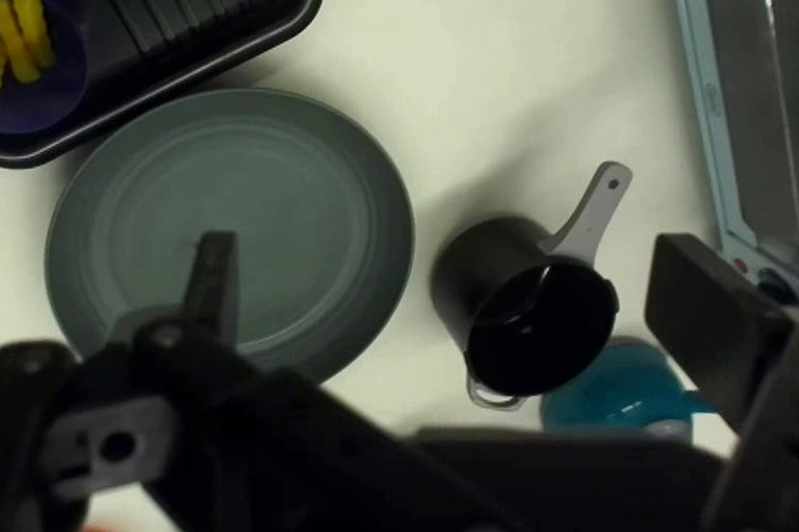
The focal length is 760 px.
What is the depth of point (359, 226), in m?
0.554
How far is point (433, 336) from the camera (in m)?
0.620
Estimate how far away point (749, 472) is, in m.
0.080
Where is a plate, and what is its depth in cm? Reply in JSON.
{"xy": [250, 162], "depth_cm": 52.0}
